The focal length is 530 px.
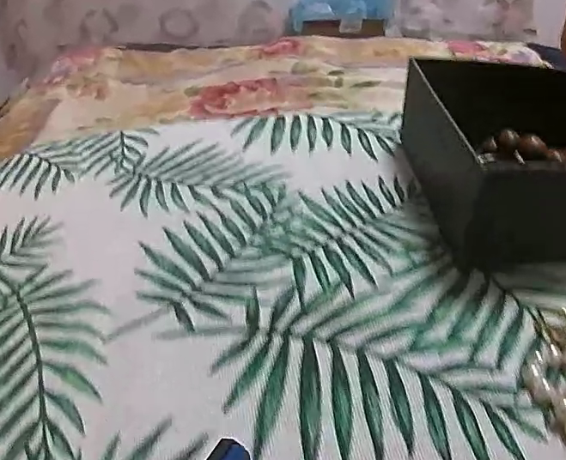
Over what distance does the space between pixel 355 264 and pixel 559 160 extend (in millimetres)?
125

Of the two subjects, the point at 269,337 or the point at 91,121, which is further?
the point at 91,121

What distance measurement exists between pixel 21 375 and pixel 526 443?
0.201m

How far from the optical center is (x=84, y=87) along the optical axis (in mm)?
1179

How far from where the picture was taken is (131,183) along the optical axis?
306 millimetres

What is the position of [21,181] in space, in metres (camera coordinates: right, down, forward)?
(-0.176, -0.037, 0.321)

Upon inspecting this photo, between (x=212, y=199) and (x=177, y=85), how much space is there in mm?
1013

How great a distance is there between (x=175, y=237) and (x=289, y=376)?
104 millimetres

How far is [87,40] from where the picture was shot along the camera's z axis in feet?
6.462

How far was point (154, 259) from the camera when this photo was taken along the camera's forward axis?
0.249m

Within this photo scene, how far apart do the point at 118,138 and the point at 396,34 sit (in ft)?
6.248

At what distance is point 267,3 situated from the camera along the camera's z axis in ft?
6.409

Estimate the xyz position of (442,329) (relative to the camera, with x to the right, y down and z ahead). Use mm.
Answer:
(64, 40, 203)

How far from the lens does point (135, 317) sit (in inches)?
8.63

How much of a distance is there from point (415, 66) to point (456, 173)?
0.300 feet

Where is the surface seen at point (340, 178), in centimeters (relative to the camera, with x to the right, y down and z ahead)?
(3.2, -2.9, 29.6)

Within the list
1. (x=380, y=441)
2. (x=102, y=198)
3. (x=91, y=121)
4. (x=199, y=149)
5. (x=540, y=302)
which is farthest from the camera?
(x=91, y=121)

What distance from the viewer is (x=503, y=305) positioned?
211mm

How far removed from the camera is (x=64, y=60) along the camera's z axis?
4.267ft

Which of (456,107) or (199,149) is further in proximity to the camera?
(199,149)

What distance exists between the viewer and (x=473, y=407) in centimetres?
17.2

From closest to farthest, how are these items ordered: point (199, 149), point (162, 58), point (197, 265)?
1. point (197, 265)
2. point (199, 149)
3. point (162, 58)

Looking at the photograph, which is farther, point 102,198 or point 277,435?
point 102,198
